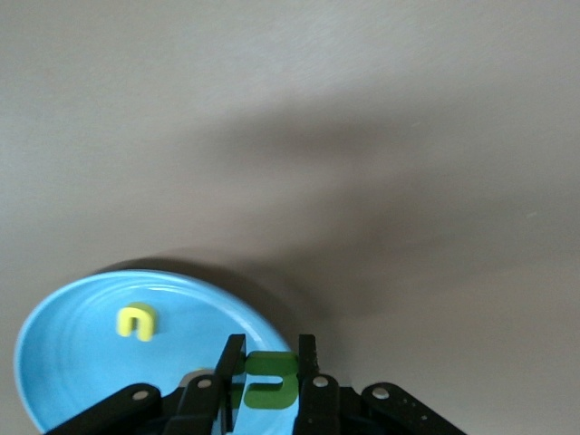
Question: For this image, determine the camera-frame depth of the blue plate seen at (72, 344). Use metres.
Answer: 0.246 metres

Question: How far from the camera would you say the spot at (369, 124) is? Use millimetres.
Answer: 191 millimetres

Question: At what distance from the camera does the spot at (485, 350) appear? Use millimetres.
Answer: 236 millimetres

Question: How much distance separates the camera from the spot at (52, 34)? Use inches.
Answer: 7.3 inches

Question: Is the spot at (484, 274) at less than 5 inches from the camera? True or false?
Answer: false

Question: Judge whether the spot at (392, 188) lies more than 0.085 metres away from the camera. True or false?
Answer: true

